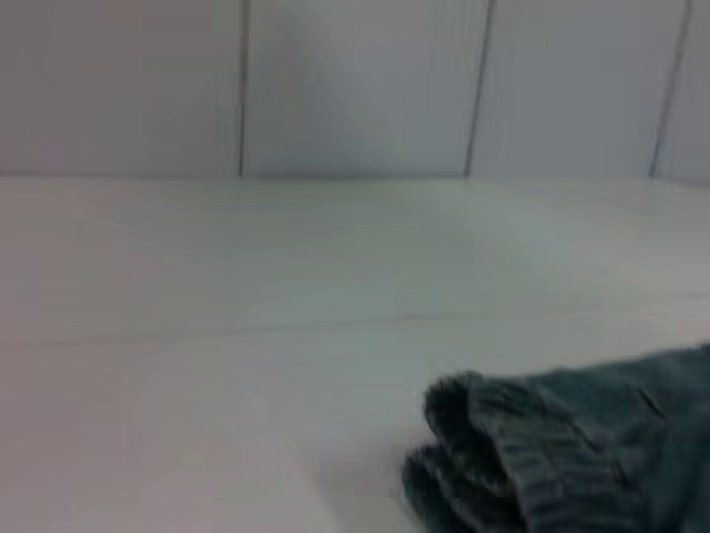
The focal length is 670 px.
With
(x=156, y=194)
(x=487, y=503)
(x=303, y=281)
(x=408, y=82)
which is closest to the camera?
(x=487, y=503)

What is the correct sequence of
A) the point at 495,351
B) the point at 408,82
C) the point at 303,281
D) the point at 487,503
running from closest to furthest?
the point at 487,503 < the point at 495,351 < the point at 303,281 < the point at 408,82

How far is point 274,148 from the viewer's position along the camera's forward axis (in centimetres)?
105.3

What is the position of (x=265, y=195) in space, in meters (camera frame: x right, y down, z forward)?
(-0.114, -0.102, 0.938)

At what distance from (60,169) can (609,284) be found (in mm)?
742

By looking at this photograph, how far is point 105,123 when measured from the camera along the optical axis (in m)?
0.961

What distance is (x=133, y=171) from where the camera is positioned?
99.4cm

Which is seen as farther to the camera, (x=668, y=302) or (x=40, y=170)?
(x=40, y=170)

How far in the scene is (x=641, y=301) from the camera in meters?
0.606

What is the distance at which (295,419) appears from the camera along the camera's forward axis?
379 mm

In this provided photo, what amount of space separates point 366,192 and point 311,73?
20.3cm

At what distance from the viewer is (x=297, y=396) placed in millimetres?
403

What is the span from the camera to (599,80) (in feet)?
3.948

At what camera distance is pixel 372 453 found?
354 mm

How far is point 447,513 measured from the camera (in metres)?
0.305

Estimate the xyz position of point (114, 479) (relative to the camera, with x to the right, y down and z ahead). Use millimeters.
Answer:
(-109, 98, 319)

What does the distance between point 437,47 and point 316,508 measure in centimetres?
91.2

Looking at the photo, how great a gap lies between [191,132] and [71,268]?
1.493ft

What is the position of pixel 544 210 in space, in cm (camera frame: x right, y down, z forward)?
(27.4, -8.3, 95.0)

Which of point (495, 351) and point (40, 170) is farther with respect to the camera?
point (40, 170)

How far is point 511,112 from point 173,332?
0.857 metres

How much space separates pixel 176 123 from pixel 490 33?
1.718 ft

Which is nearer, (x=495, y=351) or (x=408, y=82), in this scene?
(x=495, y=351)
